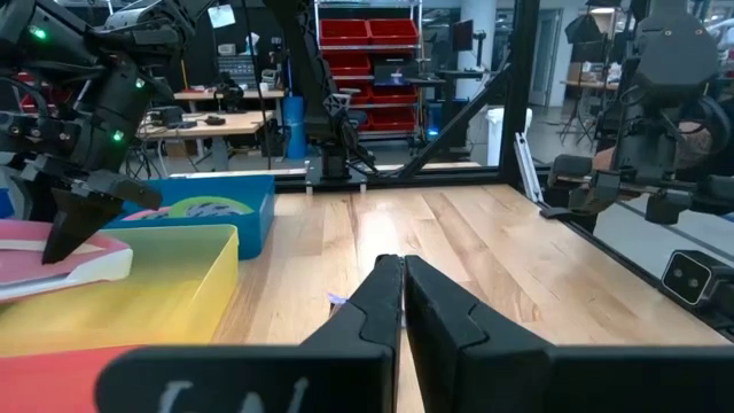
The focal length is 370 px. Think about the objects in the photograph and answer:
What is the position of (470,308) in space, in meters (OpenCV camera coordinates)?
(0.019, 0.019, 0.071)

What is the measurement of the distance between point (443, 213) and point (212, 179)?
39.2 centimetres

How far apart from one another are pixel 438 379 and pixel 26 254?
42.8 centimetres

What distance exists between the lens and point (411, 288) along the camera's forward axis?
0.087 metres

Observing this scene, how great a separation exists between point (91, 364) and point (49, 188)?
0.710ft

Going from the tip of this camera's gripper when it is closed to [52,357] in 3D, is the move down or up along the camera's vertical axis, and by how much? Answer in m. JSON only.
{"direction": "down", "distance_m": 0.078}

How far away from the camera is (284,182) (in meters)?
0.754

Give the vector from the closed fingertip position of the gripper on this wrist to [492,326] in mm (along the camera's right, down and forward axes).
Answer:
(11, 1, -46)

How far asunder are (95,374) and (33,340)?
0.052 metres

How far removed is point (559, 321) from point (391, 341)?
368mm

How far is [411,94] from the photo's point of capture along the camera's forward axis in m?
3.629

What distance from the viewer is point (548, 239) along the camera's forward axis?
535 mm

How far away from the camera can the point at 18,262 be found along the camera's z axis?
0.336m

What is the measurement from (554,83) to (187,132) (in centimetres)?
422.4

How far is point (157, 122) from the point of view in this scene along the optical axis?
6.449 feet

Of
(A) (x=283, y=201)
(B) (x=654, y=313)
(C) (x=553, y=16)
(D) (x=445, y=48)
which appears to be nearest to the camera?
(B) (x=654, y=313)

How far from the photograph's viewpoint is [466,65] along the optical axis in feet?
11.784

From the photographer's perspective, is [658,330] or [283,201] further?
[283,201]

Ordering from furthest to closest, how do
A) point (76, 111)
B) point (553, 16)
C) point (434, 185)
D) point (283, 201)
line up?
point (553, 16)
point (434, 185)
point (283, 201)
point (76, 111)

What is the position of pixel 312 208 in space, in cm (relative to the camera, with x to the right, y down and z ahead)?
(-10.3, -0.3, 66.6)

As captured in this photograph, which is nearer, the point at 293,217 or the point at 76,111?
the point at 76,111

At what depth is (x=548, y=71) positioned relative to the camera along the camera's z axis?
14.513 feet

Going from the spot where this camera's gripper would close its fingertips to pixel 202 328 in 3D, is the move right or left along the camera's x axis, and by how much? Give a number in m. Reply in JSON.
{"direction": "left", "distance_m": 0.157}

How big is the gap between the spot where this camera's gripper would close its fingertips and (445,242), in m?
0.434

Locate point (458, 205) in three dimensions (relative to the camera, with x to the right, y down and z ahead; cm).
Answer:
(15.8, -0.7, 66.8)

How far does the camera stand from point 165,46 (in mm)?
384

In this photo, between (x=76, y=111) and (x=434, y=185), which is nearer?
(x=76, y=111)
